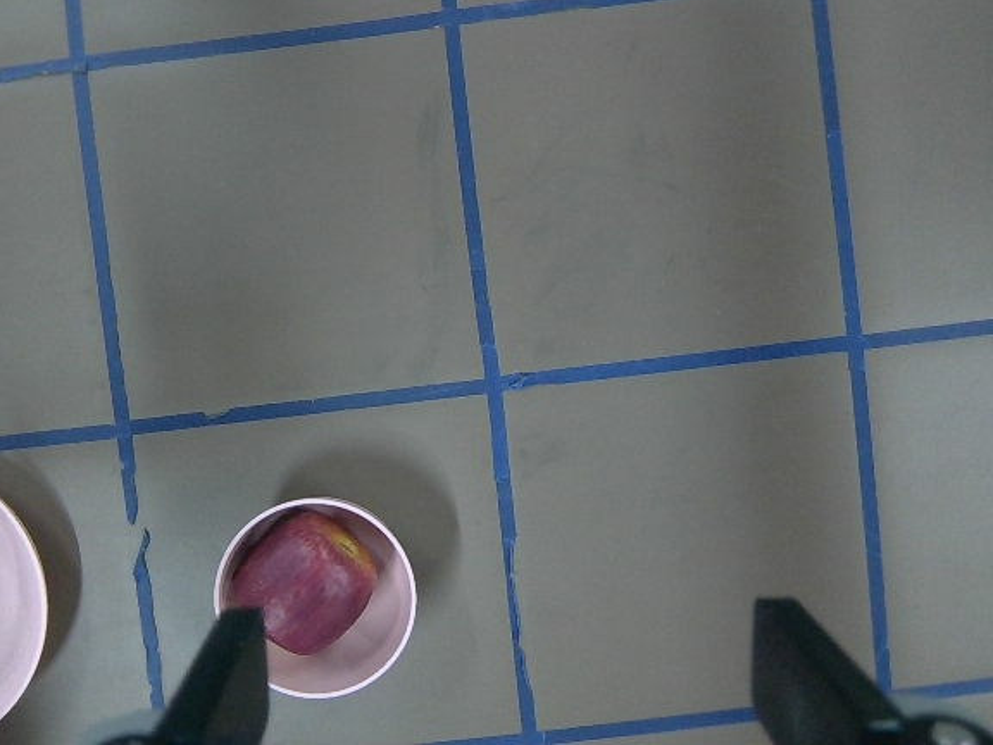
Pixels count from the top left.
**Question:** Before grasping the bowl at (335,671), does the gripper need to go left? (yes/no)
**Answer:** yes

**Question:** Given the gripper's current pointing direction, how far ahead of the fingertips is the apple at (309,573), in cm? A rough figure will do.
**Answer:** 31 cm

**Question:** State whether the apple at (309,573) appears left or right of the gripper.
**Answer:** left

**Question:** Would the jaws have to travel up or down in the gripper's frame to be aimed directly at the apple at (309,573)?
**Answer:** down

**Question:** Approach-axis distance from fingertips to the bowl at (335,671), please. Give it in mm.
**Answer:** 323 mm

